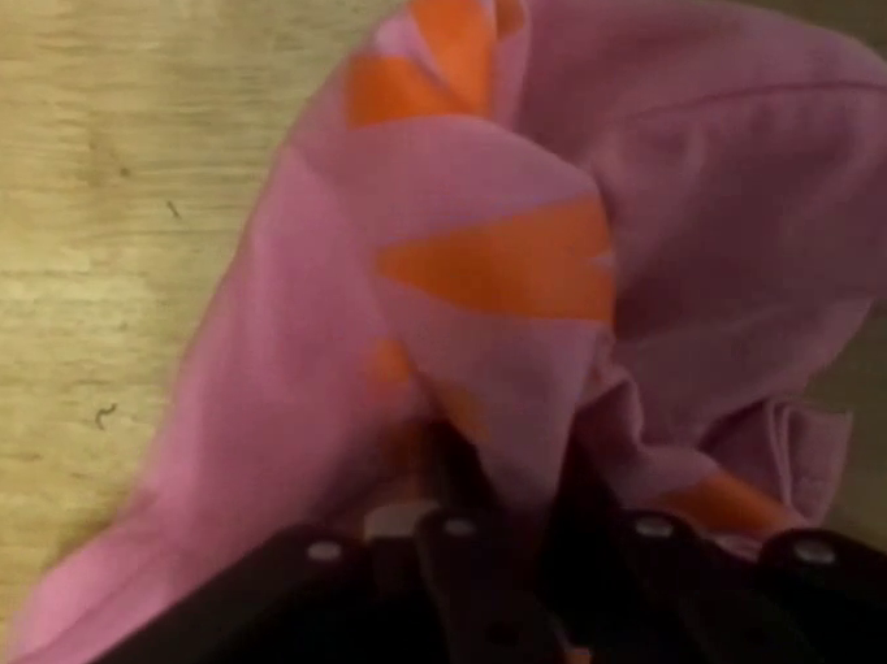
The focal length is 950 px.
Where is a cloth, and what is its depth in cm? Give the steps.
Location: (617, 183)
Edge pixels: (392, 16), (518, 517)
Span in pixels = √((518 - 392)² + (517 - 16)²) = 517 px
Real span ≈ 8.3 cm
Depth = focal length · real span / span in pixels = 950 · 8.3 / 517 = 15.3 cm
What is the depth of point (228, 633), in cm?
10.4
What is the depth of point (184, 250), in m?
0.181
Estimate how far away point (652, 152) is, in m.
0.158
